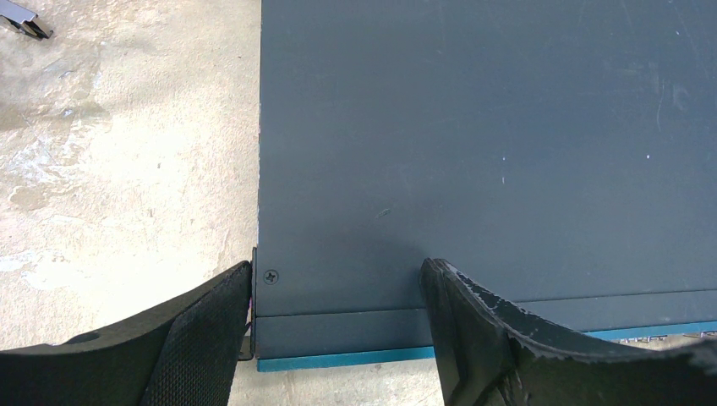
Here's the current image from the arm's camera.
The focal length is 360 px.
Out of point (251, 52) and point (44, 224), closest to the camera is point (44, 224).
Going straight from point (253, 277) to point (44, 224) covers 10.5 cm.
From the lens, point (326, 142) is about 15.3 cm away.
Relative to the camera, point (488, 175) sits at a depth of 16.8 cm.
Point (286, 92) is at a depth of 15.2 cm.
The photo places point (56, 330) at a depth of 15.4 cm.
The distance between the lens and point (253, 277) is 13.6 cm.
